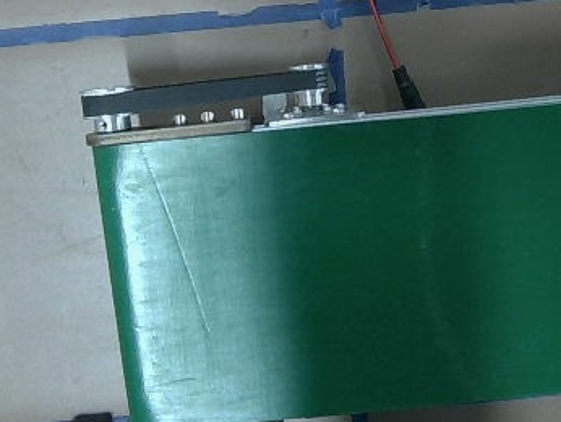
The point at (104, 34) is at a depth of 41.7cm.
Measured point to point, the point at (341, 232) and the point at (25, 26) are 21.2cm apart.
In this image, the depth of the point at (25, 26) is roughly 41.5cm.
